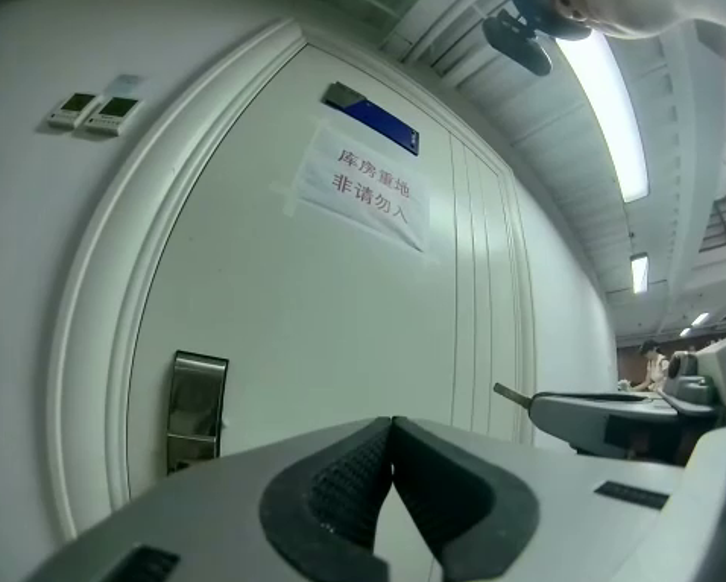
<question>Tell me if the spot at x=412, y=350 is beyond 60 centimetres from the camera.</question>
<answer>No</answer>
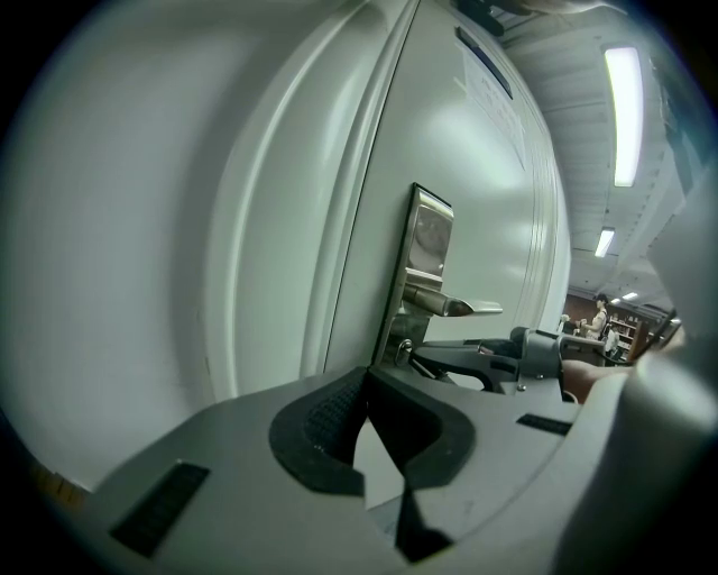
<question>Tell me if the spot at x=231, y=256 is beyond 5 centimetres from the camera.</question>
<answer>Yes</answer>
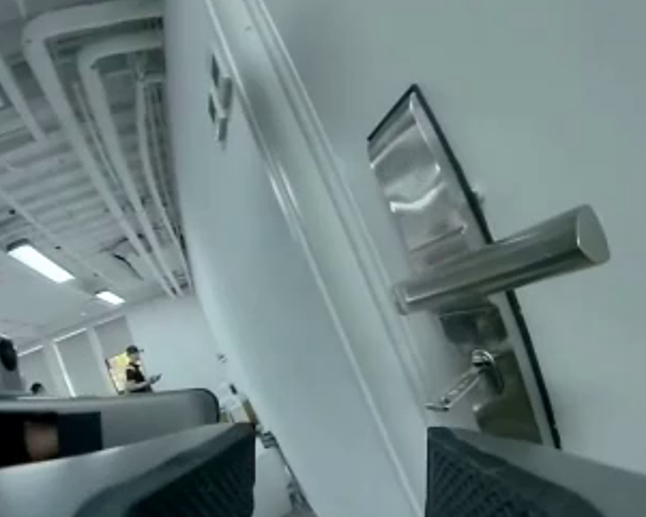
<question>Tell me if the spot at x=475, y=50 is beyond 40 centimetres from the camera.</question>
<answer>No</answer>
